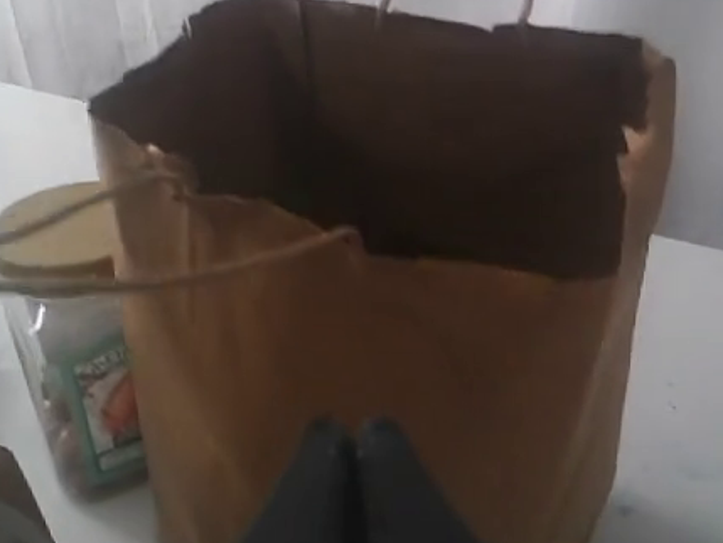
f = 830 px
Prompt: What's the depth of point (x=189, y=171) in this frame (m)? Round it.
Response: 0.27 m

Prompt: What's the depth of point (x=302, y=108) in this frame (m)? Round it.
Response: 0.42 m

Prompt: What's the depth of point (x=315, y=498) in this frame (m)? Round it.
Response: 0.09 m

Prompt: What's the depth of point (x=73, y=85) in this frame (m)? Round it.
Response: 1.22 m

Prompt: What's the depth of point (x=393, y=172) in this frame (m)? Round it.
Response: 0.43 m

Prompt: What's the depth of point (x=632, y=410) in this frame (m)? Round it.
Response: 0.55 m

